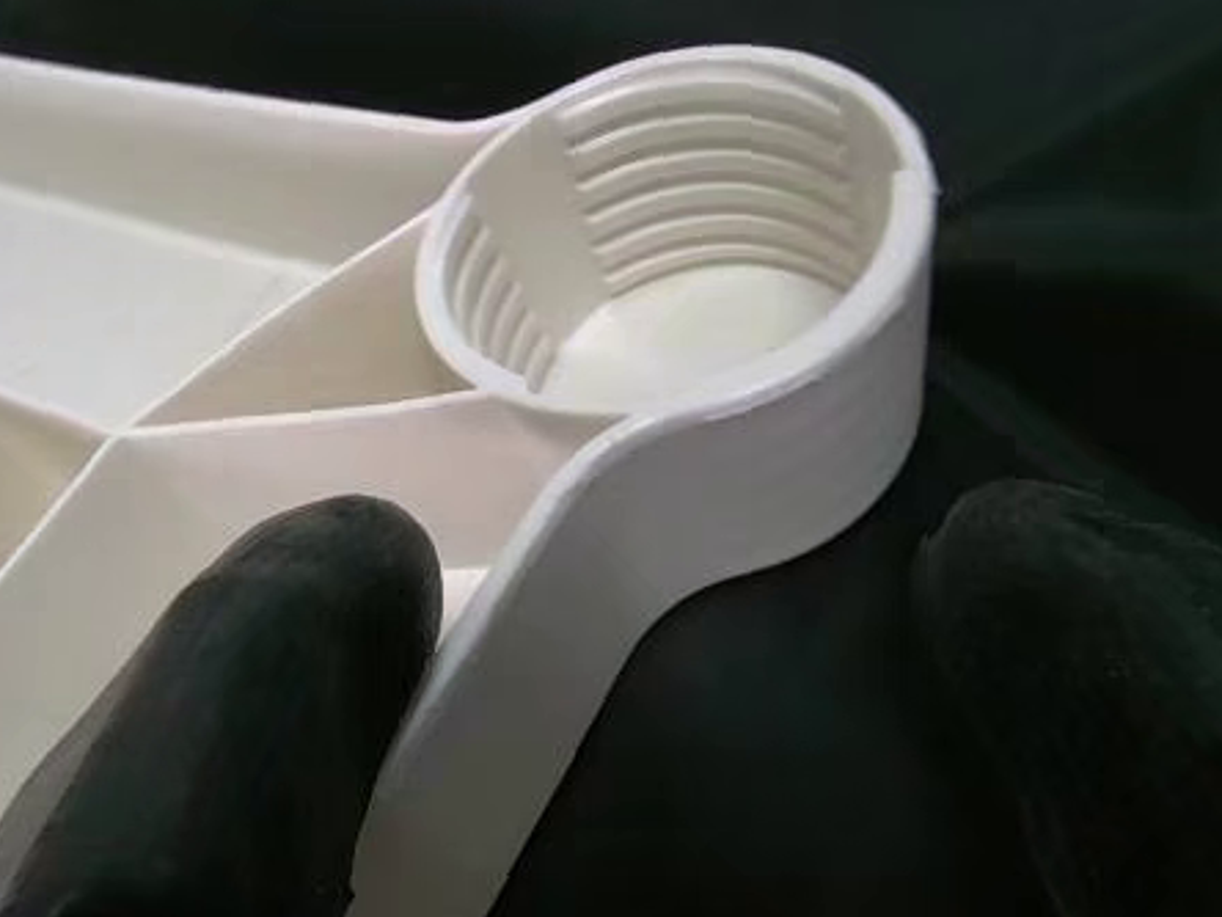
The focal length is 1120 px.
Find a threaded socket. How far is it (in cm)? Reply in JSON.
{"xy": [670, 257], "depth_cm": 14.1}
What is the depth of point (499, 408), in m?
0.11
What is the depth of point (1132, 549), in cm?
7.3
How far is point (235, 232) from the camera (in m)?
0.17
